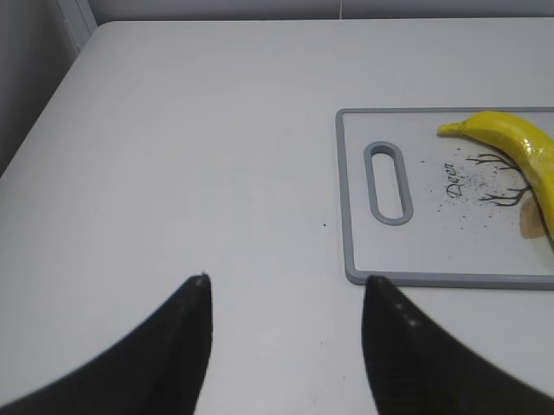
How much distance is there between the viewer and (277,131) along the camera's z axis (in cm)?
49.4

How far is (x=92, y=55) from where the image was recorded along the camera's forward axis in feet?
2.008

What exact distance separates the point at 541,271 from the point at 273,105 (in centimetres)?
33.1

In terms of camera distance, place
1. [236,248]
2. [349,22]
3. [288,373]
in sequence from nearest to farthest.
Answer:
[288,373] < [236,248] < [349,22]

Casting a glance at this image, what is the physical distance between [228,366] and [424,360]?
278 millimetres

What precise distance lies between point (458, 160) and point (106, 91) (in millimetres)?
439

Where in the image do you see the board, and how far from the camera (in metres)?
(451, 277), 0.362 metres

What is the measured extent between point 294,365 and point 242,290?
7.7cm

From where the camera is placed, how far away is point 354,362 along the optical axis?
0.326 meters

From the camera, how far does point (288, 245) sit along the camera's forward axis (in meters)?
0.396

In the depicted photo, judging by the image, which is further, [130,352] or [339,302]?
[339,302]

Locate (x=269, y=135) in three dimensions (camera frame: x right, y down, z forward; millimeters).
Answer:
(-12, -69, 492)

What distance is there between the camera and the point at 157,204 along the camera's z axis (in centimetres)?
43.2

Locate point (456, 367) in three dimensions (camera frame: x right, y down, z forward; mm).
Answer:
(31, 30, 75)

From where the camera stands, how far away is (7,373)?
33.0 centimetres

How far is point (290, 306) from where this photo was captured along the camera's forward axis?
35.7 cm

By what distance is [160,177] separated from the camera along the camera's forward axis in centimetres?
45.6

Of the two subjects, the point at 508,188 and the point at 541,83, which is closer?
the point at 508,188
